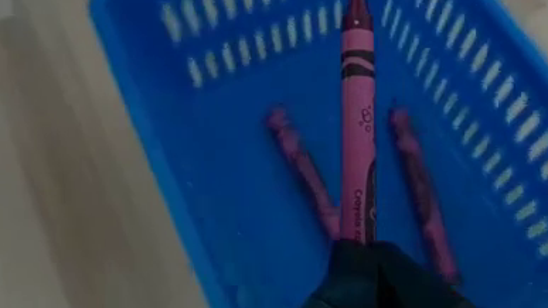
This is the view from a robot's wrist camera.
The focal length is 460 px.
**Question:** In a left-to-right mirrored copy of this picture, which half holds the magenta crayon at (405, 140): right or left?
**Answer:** Left.

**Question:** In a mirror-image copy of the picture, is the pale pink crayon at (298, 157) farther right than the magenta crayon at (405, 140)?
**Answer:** Yes.

